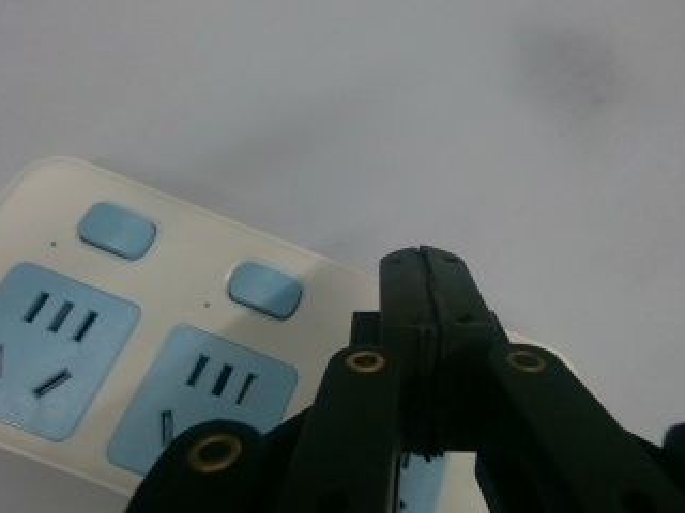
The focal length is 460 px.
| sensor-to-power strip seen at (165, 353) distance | 5 inches. |
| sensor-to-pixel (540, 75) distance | 8 inches. |
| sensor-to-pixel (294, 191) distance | 7 inches. |
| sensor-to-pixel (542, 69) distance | 8 inches. |
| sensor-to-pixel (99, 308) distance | 5 inches. |
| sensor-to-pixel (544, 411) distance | 2 inches. |
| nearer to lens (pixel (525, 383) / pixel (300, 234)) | Pixel (525, 383). |
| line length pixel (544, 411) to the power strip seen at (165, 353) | 4 inches. |
